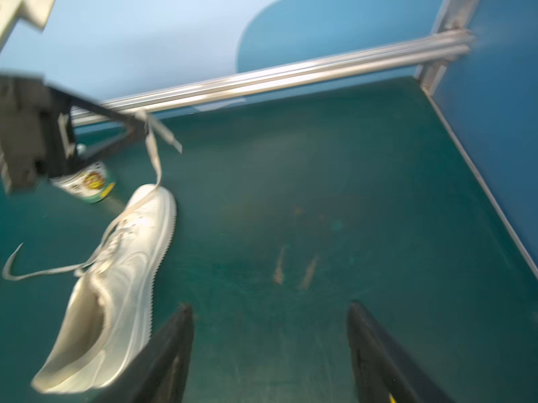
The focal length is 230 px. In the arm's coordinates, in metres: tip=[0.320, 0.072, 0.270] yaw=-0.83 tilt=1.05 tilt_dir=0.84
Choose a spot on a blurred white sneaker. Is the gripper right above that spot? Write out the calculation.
Blurred white sneaker: at (116, 286)
Going straight down, the gripper lands at: (296, 332)
Error right in the image ≈ -0.220 m
Error up in the image ≈ 0.048 m
Image right, in the arm's axes = (cos(yaw), sin(yaw)) = (cos(-0.83), sin(-0.83)) = (0.675, -0.738)
Image up, in the arm's axes = (-sin(yaw), cos(yaw)) = (0.738, 0.675)
Move = error right × image right + error up × image up = -0.220 × (0.675, -0.738) + 0.048 × (0.738, 0.675) = (-0.113, 0.195) m
Goal = tip + move = (0.320, 0.072) + (-0.113, 0.195) = (0.207, 0.267) m
Length of the move = √((-0.113)² + 0.195²) = 0.225 m
Lined up (within 0.02 m)? 0.225 ≥ 0.02, so no
